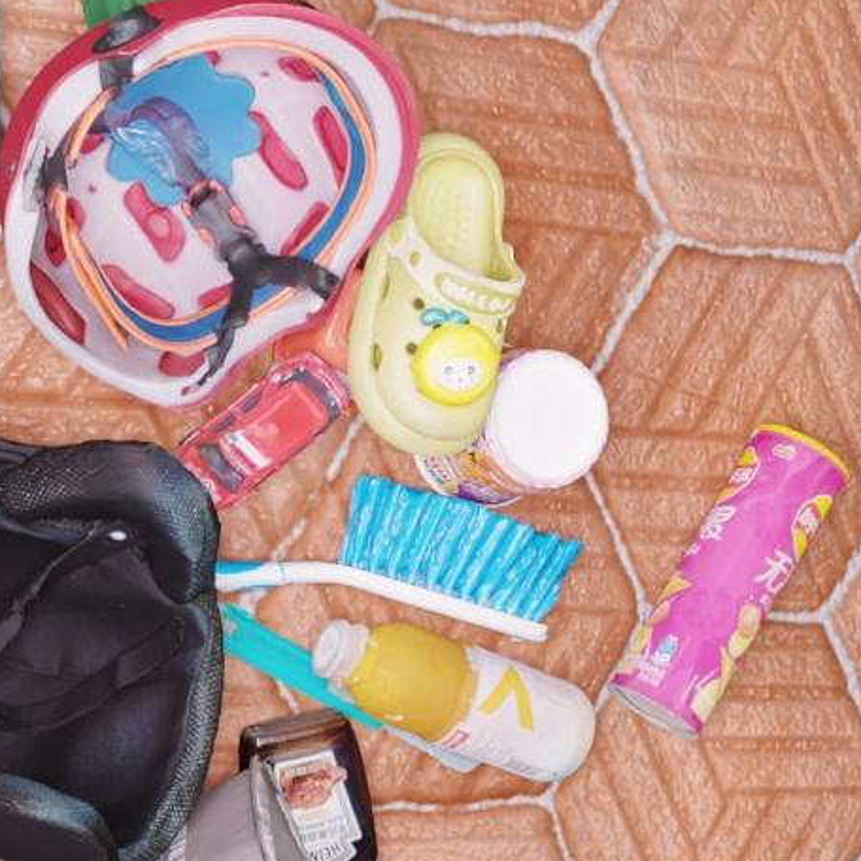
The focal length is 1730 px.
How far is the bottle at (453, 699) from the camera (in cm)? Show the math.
Edges: (316, 642), (590, 747)
Actual span across the line of sight: about 18.5 cm
Apparent span = sqrt((590 - 316)^2 + (747 - 642)^2) = 293 px
Distance from the camera = focal length * actual span / apparent span = 1730 * 18.5 / 293 = 109.2 cm
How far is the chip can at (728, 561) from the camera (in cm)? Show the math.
Edges: (814, 438), (647, 719)
Actual span across the line of sight: about 22.0 cm
Apparent span = sqrt((814 - 647)^2 + (719 - 438)^2) = 327 px
Distance from the camera = focal length * actual span / apparent span = 1730 * 22.0 / 327 = 116.4 cm
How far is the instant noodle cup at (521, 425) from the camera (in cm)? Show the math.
Edges: (565, 352), (440, 493)
Actual span across the line of sight: about 11.8 cm
Apparent span = sqrt((565 - 440)^2 + (493 - 352)^2) = 188 px
Distance from the camera = focal length * actual span / apparent span = 1730 * 11.8 / 188 = 108.6 cm
